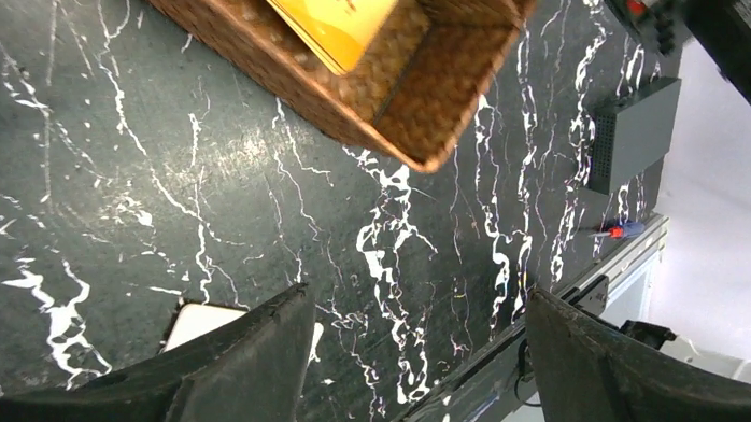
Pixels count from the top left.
If the golden-yellow credit card at (334, 6) were moved to the opposite side of the gripper, would it then be to the right of the gripper from the camera's view?
Answer:
yes
To nudge the golden-yellow credit card at (334, 6) with the gripper, which way should the gripper head, right or left, from the camera's view?
Answer:
left
